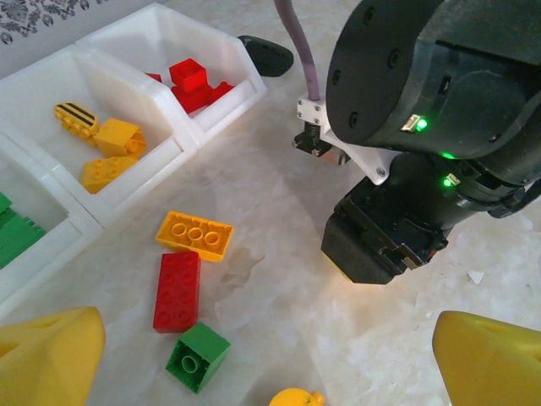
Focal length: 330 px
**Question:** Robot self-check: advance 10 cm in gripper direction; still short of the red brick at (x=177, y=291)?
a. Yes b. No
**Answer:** a. Yes

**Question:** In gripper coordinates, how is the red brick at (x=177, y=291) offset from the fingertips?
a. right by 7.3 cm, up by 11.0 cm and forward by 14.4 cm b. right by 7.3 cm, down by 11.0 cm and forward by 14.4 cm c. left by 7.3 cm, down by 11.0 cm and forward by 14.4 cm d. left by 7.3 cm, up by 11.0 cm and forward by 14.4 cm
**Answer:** c. left by 7.3 cm, down by 11.0 cm and forward by 14.4 cm

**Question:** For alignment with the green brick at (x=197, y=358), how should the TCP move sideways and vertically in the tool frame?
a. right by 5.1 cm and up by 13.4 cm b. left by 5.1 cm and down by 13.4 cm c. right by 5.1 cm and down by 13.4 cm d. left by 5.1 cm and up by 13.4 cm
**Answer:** b. left by 5.1 cm and down by 13.4 cm

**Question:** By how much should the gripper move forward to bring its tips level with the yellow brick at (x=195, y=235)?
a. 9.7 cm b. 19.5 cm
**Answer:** b. 19.5 cm

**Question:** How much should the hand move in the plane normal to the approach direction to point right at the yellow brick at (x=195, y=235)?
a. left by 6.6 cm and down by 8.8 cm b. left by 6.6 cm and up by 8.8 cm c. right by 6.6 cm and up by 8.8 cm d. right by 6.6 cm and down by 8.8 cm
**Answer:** a. left by 6.6 cm and down by 8.8 cm

